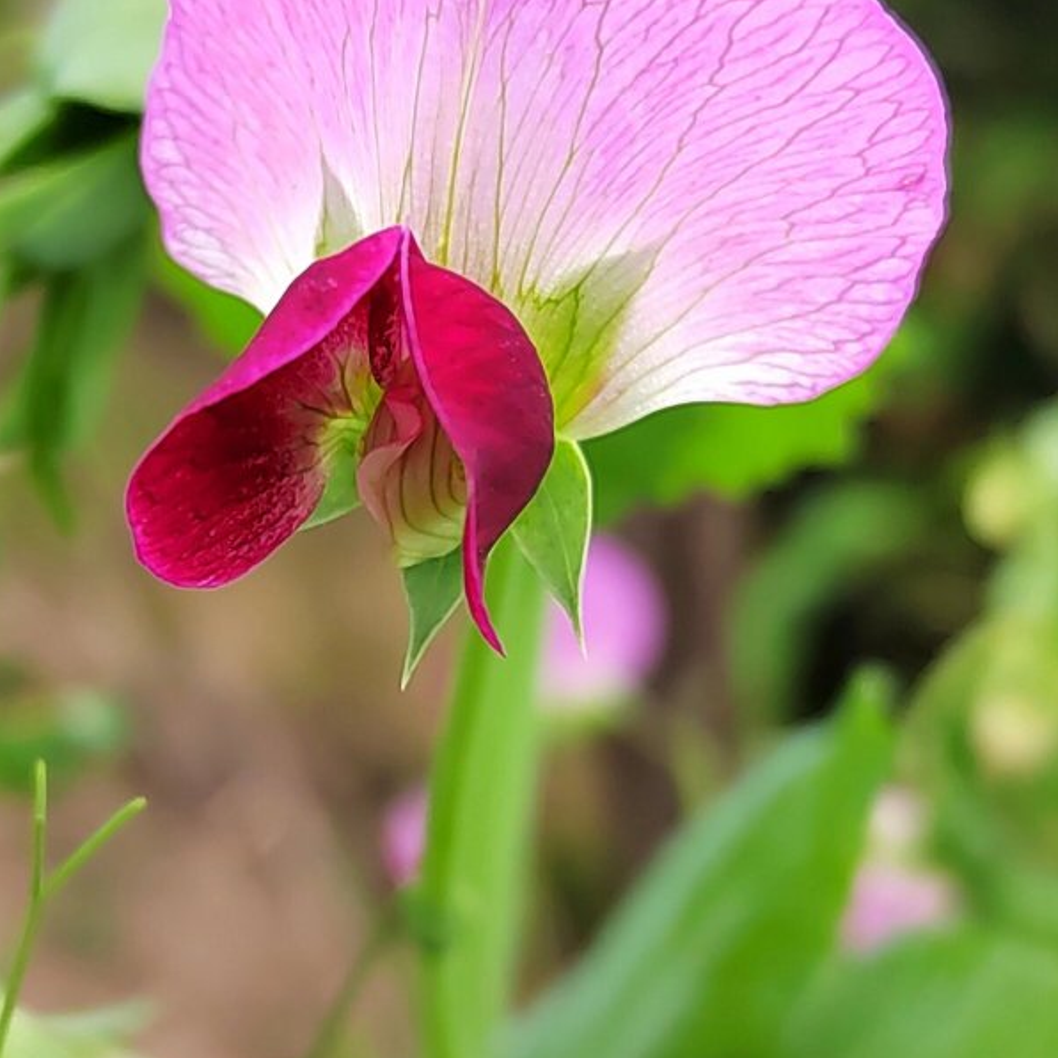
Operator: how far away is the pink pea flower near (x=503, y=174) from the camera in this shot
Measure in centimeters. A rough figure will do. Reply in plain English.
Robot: From the viewpoint of this photo, the pink pea flower near (x=503, y=174) is 10 cm away.
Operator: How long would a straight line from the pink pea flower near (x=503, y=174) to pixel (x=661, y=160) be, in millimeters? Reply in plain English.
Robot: The real-world distance between the pink pea flower near (x=503, y=174) and pixel (x=661, y=160) is approximately 7 mm.
